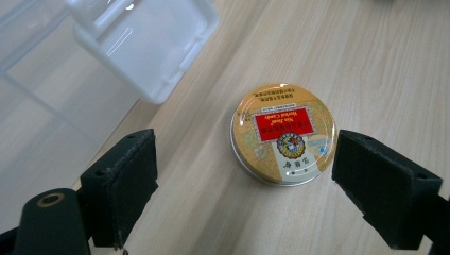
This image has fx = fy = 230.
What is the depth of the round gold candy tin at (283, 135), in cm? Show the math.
Actual span ≈ 7.0 cm
Endpoints: (283, 84), (283, 185)
Apparent span = 185 - 84 = 101 px
Distance = focal length · actual span / apparent span = 230 · 7.0 / 101 = 15.9 cm
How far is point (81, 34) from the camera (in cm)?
8.9
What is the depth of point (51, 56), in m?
0.18
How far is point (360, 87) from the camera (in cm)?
19.8
